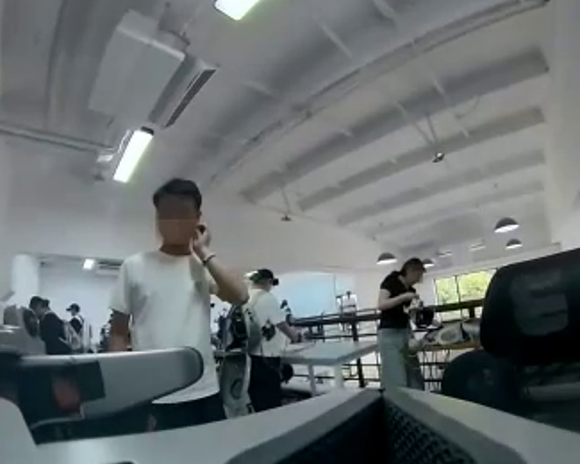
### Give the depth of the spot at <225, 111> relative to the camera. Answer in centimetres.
330.2cm

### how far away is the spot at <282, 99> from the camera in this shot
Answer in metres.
3.074m

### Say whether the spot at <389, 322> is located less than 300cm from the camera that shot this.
yes

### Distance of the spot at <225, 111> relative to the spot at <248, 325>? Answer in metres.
2.476m

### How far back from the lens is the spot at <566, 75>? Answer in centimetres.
158.0cm

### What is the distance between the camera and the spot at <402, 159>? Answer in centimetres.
443.2cm

